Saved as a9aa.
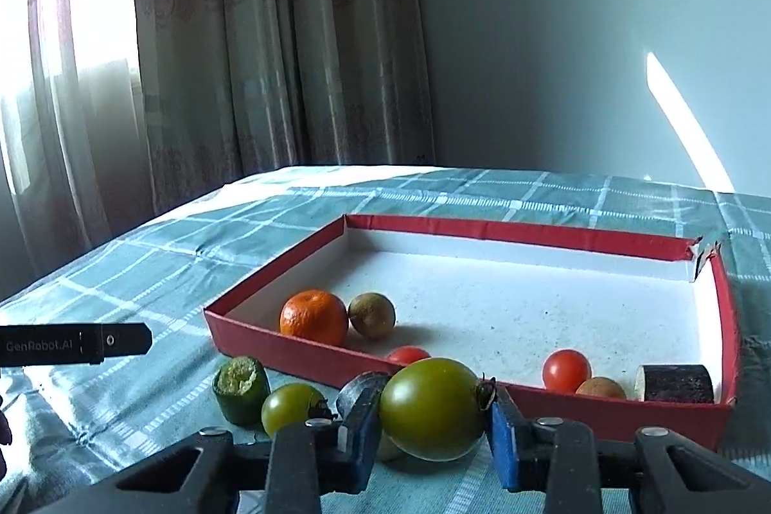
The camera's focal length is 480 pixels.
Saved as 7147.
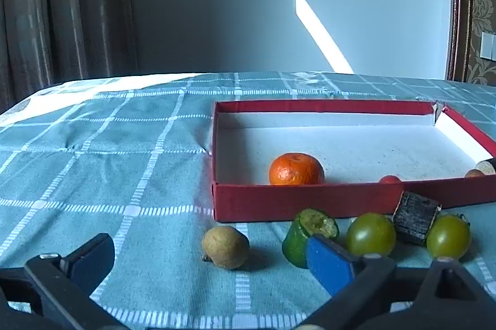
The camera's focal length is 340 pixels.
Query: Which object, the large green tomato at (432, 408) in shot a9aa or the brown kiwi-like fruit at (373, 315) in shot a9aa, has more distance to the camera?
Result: the brown kiwi-like fruit
